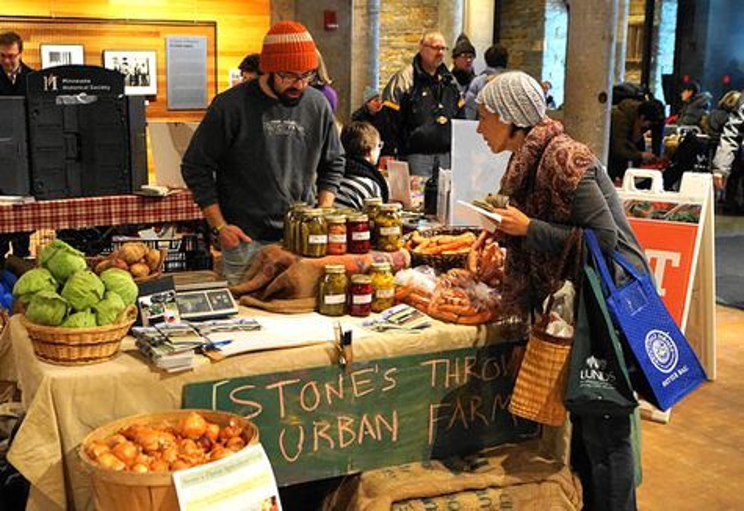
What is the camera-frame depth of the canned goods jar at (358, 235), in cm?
313.7
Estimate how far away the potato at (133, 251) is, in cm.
293.8
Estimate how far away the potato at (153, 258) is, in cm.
298.0
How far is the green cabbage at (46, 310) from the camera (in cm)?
245.5
